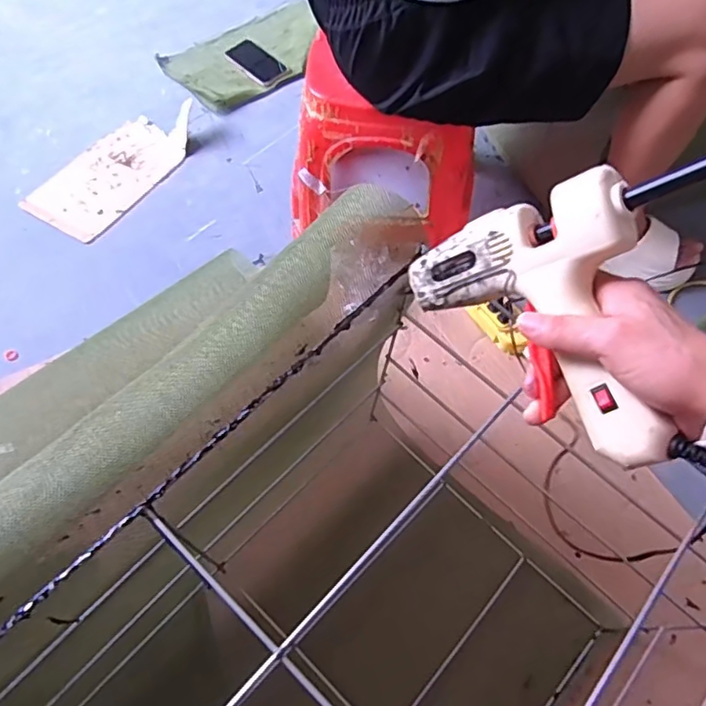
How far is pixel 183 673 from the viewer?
70.9 cm

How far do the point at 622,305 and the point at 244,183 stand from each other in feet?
3.12

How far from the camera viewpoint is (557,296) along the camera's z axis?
339 mm

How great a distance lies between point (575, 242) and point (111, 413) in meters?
0.32

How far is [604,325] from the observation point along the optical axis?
0.30 metres

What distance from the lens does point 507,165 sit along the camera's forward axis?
113.8 centimetres

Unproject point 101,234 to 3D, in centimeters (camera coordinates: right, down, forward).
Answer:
(-46.6, -21.9, 107.0)

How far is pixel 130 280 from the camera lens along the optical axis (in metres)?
1.03

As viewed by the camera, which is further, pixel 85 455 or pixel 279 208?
pixel 279 208

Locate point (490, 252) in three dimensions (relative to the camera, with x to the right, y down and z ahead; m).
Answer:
(0.087, -0.063, 0.363)

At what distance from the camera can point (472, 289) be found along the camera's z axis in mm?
381

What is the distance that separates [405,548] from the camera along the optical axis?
3.070 feet

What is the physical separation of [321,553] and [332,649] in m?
0.18

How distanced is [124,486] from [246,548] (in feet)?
1.31

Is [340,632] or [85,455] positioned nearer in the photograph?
[85,455]

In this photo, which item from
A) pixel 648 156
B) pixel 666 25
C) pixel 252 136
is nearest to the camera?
pixel 666 25

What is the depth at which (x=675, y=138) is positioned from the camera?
2.519 feet

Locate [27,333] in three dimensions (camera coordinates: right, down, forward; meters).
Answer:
(-0.546, -0.032, 0.968)

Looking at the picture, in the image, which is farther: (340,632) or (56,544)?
(340,632)

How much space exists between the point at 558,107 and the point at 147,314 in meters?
0.62

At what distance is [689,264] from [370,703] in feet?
2.79

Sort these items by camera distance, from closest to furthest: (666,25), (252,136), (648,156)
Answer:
1. (666,25)
2. (648,156)
3. (252,136)

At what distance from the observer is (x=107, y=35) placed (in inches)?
56.19
